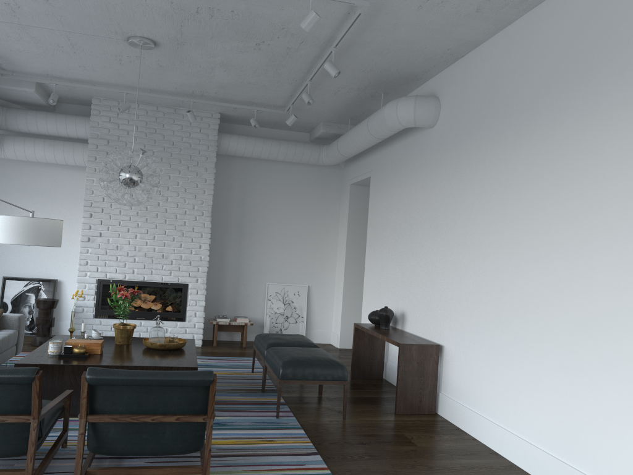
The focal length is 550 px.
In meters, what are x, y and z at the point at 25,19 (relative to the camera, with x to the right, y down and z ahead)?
(-2.56, -1.91, 4.81)

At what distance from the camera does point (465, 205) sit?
4.73m

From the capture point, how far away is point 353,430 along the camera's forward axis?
425cm

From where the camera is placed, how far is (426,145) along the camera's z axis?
560 cm

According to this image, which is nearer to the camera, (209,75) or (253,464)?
(253,464)

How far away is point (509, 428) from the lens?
3870 millimetres

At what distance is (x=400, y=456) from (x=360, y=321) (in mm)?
4446

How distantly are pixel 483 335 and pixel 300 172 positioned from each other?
4.77 m

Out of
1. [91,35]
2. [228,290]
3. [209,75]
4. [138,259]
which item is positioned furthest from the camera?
[228,290]

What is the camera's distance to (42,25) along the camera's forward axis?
490 cm

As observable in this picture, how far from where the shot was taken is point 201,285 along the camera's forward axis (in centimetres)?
747

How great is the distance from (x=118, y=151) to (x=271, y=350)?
227 centimetres

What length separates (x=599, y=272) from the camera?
10.3 feet

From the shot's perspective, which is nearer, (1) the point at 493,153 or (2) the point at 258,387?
(1) the point at 493,153

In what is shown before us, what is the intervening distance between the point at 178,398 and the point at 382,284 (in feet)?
13.1

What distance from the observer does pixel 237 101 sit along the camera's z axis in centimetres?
695

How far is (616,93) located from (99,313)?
20.8 ft

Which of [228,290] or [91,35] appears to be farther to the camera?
[228,290]

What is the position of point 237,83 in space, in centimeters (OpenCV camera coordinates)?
(-89, -175, 621)

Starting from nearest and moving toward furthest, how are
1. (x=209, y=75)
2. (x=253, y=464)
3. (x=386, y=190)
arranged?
(x=253, y=464) < (x=209, y=75) < (x=386, y=190)

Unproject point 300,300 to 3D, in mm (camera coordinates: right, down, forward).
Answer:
(-240, 965, 8347)

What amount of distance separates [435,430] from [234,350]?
356 centimetres

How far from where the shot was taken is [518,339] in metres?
3.85
